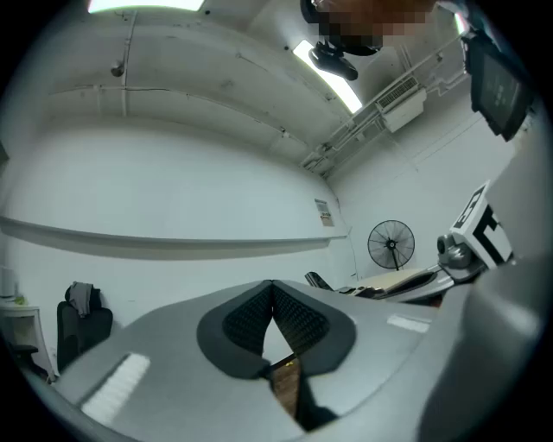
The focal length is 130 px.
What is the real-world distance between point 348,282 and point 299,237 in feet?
5.02

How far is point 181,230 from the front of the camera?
95.4 cm

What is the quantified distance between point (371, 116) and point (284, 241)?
2.91 meters

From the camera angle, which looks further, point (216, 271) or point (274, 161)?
point (274, 161)

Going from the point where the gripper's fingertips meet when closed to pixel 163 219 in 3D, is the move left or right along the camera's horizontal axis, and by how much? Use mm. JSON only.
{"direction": "left", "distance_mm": 951}

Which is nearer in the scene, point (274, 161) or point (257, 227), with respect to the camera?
point (257, 227)

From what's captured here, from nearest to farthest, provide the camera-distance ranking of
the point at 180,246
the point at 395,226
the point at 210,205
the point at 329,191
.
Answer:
the point at 180,246 → the point at 210,205 → the point at 395,226 → the point at 329,191

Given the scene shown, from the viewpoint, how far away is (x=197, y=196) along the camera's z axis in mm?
1156

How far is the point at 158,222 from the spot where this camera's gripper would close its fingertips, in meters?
1.23

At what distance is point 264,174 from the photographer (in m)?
1.88

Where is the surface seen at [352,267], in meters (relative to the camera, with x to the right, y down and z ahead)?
(1.583, 0.983, 2.377)

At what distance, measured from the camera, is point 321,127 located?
6.893 ft

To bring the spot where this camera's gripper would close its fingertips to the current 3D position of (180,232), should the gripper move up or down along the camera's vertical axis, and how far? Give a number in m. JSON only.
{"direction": "down", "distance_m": 0.054}

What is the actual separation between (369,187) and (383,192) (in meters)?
0.31

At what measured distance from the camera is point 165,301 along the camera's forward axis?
76.3cm

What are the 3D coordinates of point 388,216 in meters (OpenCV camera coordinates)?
(2.196, -0.069, 2.090)

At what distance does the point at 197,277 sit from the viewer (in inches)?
39.58

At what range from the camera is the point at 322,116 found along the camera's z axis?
190.3cm

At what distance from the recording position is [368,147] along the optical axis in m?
2.42

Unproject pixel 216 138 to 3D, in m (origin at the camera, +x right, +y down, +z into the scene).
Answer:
(-0.872, -1.188, 1.621)

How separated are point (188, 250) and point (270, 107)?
2.23m

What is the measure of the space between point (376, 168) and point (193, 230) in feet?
11.05

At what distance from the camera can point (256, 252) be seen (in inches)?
57.32

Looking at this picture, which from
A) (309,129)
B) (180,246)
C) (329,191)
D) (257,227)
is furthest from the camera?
(329,191)

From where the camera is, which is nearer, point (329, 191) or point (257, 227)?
point (257, 227)

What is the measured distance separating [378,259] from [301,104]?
2857 millimetres

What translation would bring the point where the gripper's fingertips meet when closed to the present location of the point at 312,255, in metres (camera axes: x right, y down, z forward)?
(0.561, 0.519, 1.861)
